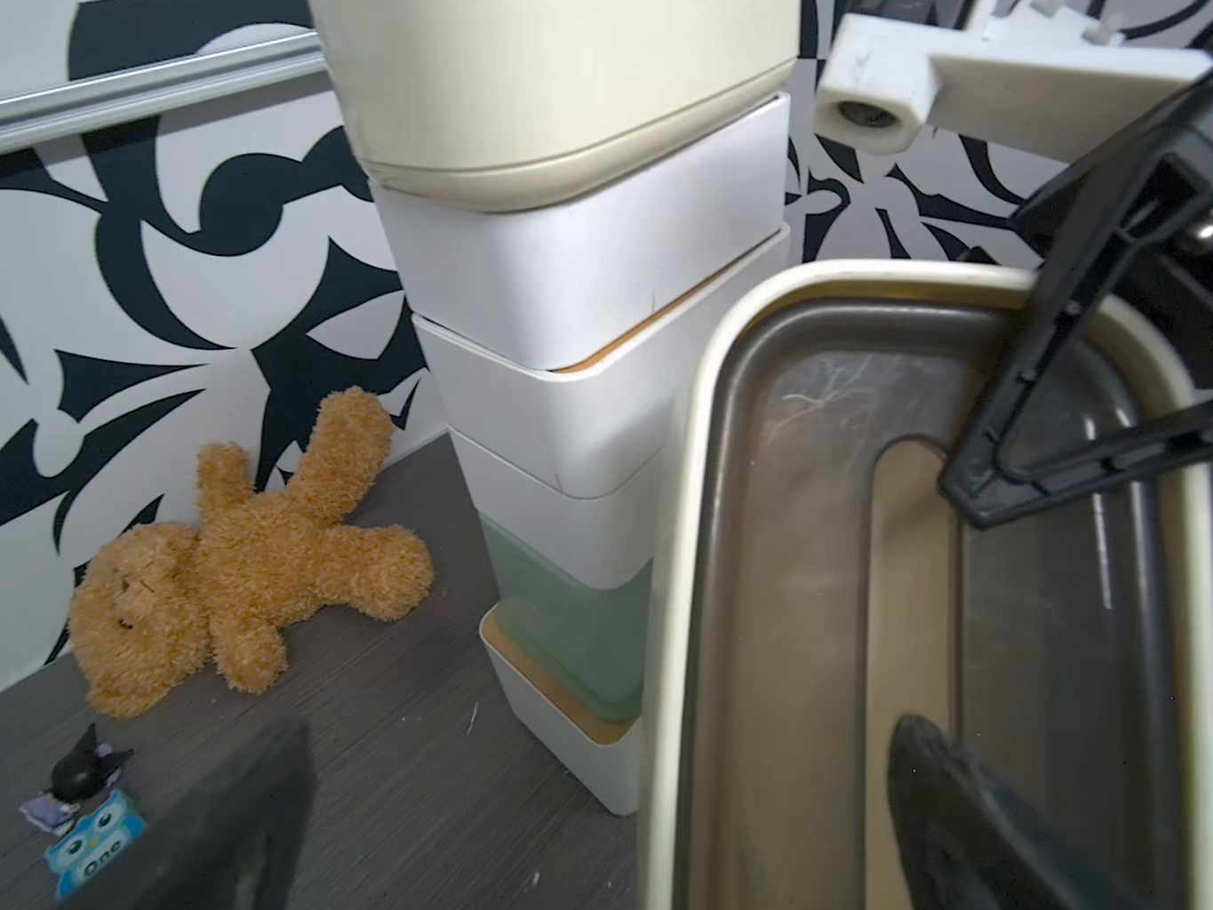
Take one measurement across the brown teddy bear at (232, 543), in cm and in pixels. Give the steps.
True span ≈ 20.2 cm
Edge pixels: (198, 459), (284, 669)
Span in the image = sqrt((284 - 198)^2 + (669 - 459)^2) = 227 px
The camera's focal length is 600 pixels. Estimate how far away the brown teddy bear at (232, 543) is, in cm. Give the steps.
Distance from the camera = focal length * true span / span in the image = 600 * 20.2 / 227 = 53.4 cm
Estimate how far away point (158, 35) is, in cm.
48.2
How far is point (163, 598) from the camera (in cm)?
48.1
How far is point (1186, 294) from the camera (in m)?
0.133
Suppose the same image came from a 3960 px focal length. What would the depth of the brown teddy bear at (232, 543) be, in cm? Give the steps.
Distance from the camera = focal length * true span / span in the image = 3960 * 20.2 / 227 = 352.4 cm
